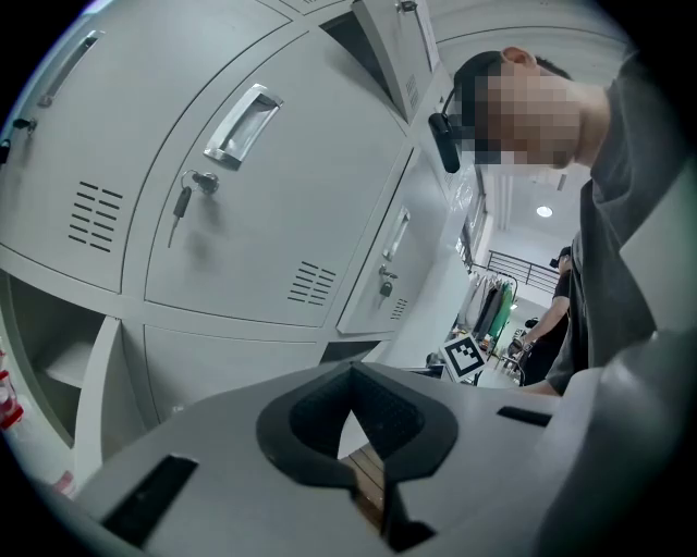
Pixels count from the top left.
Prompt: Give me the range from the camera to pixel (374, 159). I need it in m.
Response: 0.240 m

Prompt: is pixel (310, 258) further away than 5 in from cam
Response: yes

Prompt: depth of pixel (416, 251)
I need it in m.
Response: 0.403 m

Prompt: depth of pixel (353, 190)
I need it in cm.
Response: 23.8 cm

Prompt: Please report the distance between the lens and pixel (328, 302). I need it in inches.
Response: 11.1 in

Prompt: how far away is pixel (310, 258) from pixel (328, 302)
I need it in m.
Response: 0.089 m

